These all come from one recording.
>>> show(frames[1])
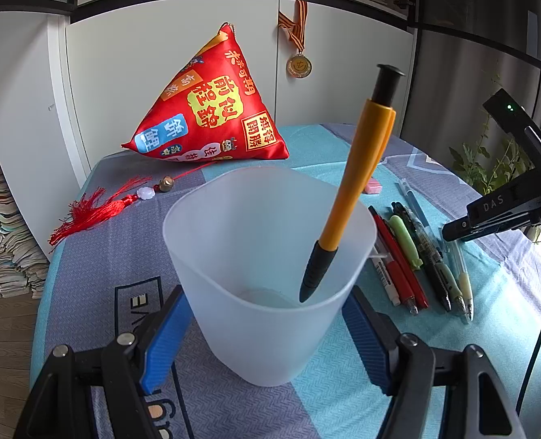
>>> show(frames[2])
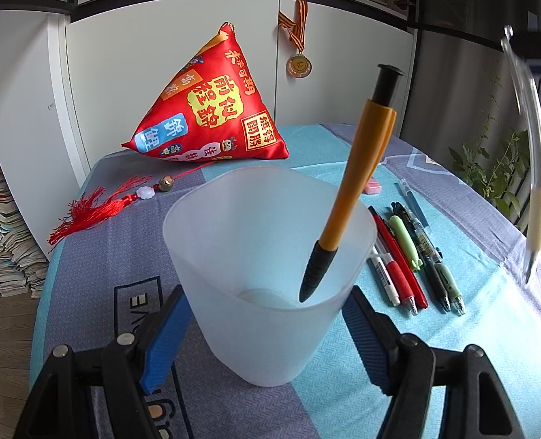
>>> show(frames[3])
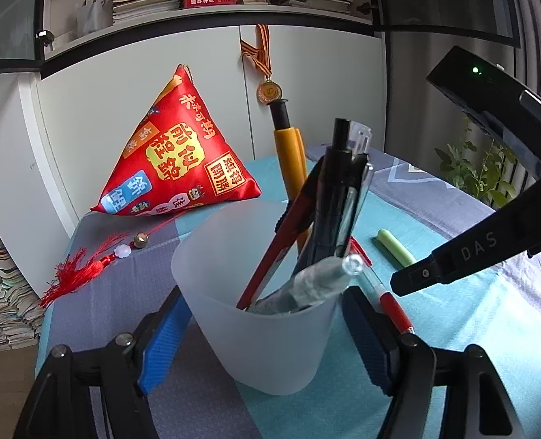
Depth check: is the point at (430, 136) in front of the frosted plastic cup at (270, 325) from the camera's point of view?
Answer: no
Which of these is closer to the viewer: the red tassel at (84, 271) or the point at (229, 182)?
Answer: the red tassel at (84, 271)
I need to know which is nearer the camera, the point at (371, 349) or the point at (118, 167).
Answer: the point at (371, 349)
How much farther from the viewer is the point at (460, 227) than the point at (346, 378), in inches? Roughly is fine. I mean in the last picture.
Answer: 4 inches
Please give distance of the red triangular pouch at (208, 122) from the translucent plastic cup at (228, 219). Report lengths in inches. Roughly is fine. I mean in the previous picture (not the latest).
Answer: 7 inches
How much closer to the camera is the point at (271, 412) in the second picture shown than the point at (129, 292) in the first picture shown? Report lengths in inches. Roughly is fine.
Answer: 2 inches
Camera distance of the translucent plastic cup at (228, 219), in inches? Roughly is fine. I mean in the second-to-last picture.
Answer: 5 inches
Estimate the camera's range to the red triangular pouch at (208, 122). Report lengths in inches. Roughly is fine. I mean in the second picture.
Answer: 10 inches
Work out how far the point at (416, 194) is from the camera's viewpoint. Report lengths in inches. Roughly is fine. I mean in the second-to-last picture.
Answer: 11 inches
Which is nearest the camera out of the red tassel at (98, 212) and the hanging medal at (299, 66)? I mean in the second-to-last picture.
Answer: the red tassel
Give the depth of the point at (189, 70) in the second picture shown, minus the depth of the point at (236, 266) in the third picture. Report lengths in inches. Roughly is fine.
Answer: 4 inches
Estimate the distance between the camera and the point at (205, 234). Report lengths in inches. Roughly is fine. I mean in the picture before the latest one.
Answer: 4 inches
